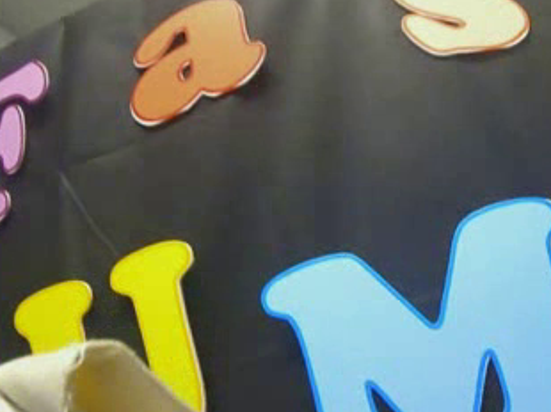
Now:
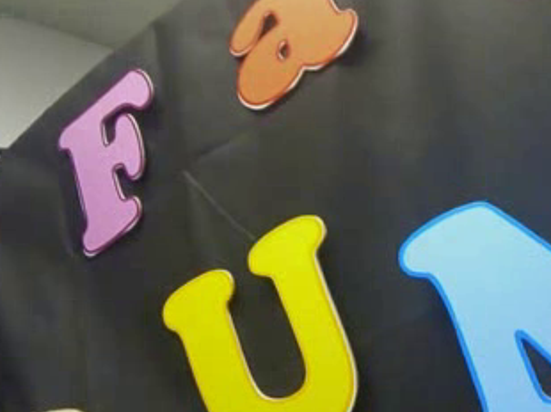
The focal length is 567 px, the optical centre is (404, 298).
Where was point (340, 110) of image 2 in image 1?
[228, 141]
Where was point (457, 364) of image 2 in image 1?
[306, 406]
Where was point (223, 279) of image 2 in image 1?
[81, 291]
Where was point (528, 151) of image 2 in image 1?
[403, 210]
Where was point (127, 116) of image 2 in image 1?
[16, 107]
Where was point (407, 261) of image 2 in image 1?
[269, 300]
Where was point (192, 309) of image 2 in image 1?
[46, 317]
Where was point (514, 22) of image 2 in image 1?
[415, 82]
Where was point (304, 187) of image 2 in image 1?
[179, 211]
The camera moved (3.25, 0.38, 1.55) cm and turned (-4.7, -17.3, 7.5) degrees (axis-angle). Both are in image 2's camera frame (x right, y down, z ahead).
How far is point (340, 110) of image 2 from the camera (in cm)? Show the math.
In image 1: (228, 141)
Lens distortion: too large to triangulate
Depth ≈ 69.0 cm
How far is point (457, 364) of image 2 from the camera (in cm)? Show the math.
In image 1: (306, 406)
Lens distortion: too large to triangulate
Depth ≈ 60.8 cm
